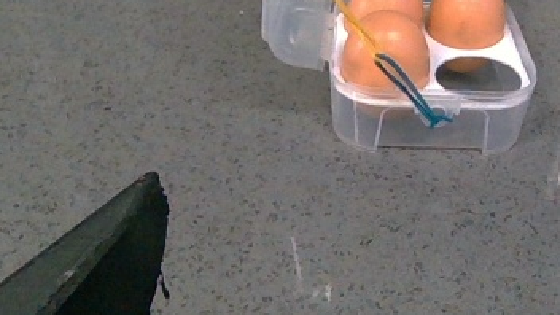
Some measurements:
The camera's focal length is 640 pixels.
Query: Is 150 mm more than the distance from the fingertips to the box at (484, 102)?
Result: no
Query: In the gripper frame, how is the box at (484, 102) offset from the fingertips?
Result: right 44 mm, down 90 mm, forward 164 mm
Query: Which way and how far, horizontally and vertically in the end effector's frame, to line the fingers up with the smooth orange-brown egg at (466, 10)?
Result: right 42 mm, down 68 mm
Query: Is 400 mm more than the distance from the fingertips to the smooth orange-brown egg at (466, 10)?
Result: yes
